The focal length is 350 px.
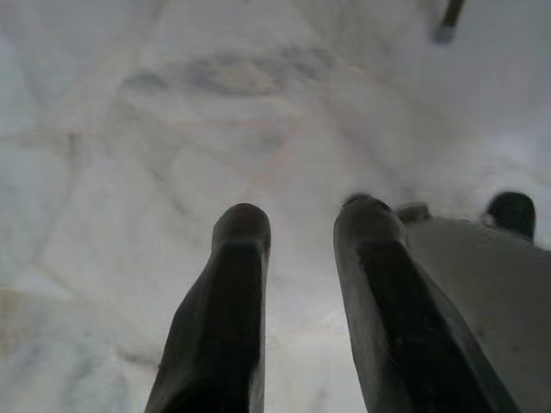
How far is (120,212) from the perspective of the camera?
0.64 metres

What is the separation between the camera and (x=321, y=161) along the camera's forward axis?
1.882 feet

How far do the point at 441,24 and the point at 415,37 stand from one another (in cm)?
3.8

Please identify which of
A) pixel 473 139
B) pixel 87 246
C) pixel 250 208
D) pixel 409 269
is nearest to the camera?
pixel 409 269

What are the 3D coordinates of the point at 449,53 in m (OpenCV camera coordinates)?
(0.260, -0.229, 0.532)

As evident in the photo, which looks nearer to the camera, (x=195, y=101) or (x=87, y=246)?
(x=195, y=101)

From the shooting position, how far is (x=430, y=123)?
54.5 centimetres

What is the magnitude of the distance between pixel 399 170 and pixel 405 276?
0.53 m

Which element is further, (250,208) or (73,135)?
(73,135)

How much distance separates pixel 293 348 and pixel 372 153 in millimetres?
355

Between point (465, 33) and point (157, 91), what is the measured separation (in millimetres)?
498

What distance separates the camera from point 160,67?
604 millimetres

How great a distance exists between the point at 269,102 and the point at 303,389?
0.49 metres

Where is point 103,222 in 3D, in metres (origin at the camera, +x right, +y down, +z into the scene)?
(-0.316, 0.031, 0.642)

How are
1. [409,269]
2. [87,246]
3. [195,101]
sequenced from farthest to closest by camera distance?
1. [87,246]
2. [195,101]
3. [409,269]

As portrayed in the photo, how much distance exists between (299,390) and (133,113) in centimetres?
56.5

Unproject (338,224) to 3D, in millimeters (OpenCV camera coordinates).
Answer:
(16, 5, 93)

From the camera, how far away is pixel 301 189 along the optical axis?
582 millimetres

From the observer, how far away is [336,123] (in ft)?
1.86

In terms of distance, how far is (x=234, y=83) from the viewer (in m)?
0.58

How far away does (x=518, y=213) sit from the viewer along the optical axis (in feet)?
1.75

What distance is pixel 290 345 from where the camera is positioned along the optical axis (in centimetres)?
61.2

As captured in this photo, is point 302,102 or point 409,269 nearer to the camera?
point 409,269
